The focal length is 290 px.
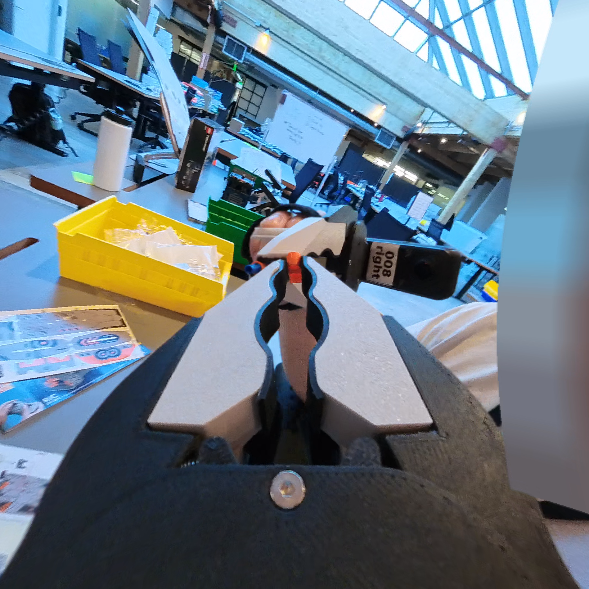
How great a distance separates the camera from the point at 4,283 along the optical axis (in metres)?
0.455

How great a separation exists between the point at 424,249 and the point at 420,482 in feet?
0.733

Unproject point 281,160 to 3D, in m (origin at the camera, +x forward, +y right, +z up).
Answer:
(4.012, -0.169, 1.889)

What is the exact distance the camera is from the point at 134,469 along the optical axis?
5.8 cm

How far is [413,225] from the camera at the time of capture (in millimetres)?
4200

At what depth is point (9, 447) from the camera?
30.0 cm

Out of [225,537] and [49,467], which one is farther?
[49,467]

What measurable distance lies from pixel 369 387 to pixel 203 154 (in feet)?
4.045

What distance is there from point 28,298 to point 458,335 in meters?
0.627

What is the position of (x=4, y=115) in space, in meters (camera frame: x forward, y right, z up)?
(2.926, -2.933, 1.824)

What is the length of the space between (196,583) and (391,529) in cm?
3.0

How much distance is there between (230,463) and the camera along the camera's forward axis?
58mm

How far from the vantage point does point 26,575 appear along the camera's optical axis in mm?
46

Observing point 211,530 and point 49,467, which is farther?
point 49,467

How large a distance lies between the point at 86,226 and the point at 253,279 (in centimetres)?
60.0

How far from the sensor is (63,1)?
190.59 inches

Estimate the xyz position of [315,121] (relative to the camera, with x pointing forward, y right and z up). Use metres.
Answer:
(3.554, 0.280, 2.170)

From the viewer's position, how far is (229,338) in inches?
3.45

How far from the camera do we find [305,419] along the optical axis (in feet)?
1.523

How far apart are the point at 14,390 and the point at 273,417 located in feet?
1.050

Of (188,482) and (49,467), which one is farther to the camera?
(49,467)
